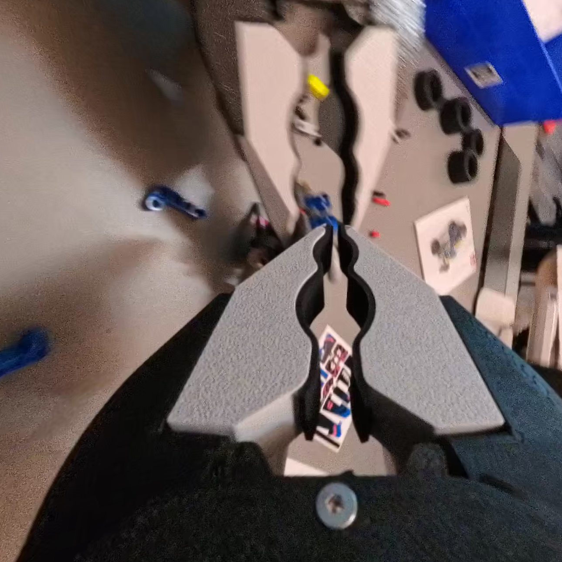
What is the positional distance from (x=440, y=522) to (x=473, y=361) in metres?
0.04

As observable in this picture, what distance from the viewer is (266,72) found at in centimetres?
13.9

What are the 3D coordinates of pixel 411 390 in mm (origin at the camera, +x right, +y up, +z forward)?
(27, -21, 68)

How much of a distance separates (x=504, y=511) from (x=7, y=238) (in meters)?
0.20

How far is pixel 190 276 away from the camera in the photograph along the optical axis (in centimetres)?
22.7

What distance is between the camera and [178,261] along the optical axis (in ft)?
0.73

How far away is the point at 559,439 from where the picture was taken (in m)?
0.06

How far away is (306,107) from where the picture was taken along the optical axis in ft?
0.88

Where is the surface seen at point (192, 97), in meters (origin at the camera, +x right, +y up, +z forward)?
(-0.050, 0.112, 0.218)

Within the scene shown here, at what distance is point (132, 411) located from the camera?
0.07m

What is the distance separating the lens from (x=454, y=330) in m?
0.08

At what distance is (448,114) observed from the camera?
376 mm

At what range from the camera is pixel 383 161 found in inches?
13.03

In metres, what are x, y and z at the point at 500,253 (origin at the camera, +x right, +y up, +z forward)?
(0.368, 0.048, 0.529)
